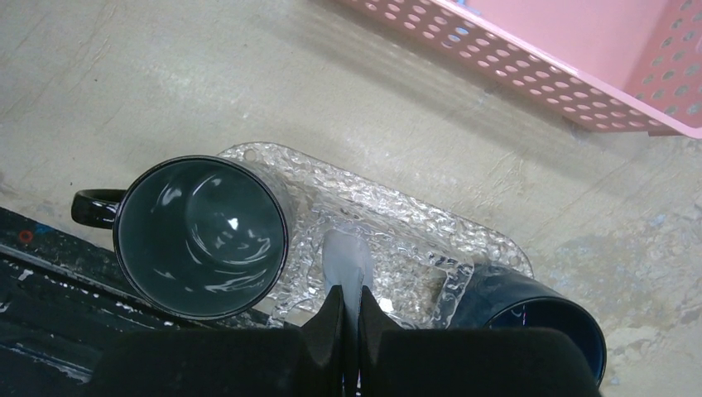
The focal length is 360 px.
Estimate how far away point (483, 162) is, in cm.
28.9
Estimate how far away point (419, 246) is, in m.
0.292
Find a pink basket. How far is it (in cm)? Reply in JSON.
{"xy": [600, 57], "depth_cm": 28.4}
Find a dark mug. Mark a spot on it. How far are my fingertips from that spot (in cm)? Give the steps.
Where the fingertips would meet: pixel (351, 291), depth ≈ 14.6 cm
Dark mug: pixel (200, 219), depth ≈ 26.3 cm
Ahead = object depth - fingertip depth = 26.3 - 14.6 = 11.7 cm
Right of the fingertips ≈ -11.3 cm
Down from the fingertips ≈ -2.4 cm
Straight-line distance = sqrt(ahead^2 + right^2 + down^2) = sqrt(11.7^2 + (-11.3)^2 + (-2.4)^2) = 16.4 cm
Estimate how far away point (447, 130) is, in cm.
28.4
